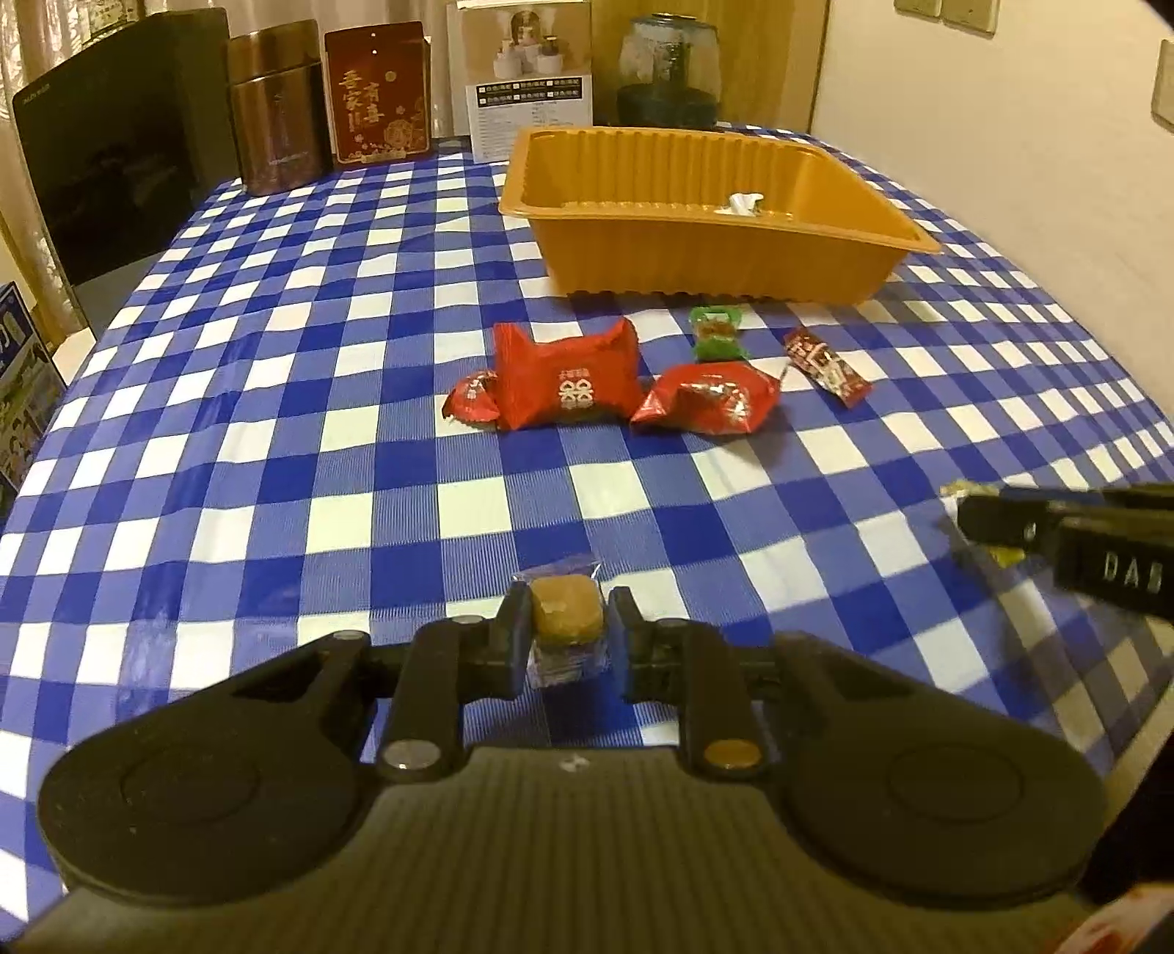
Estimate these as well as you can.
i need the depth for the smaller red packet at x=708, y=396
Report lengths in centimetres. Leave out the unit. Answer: 22.2
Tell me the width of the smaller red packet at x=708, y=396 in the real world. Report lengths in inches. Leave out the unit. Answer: 1.2
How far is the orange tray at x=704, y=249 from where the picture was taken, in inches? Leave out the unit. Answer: 11.2
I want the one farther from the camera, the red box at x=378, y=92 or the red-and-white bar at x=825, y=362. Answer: red box
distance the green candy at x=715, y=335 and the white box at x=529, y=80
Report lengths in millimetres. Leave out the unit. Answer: 391
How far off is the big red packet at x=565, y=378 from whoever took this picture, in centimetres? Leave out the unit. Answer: 22.9
